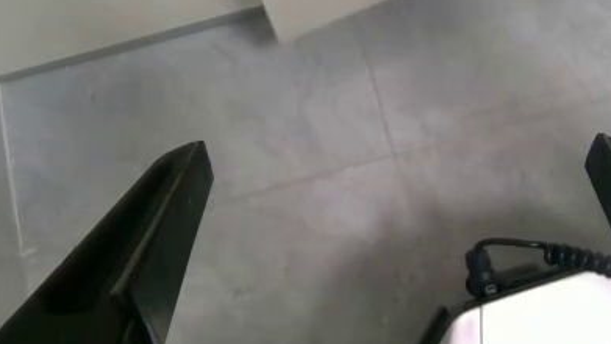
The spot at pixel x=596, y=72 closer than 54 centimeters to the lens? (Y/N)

N

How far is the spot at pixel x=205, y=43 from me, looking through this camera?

74.1 centimeters

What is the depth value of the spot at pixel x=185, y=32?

73.6 centimeters

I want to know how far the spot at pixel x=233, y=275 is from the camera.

71.6 centimeters

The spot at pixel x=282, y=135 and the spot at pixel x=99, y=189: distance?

26.6 centimeters

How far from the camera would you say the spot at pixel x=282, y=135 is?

73.2 centimeters

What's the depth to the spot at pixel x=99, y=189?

75.1 centimeters

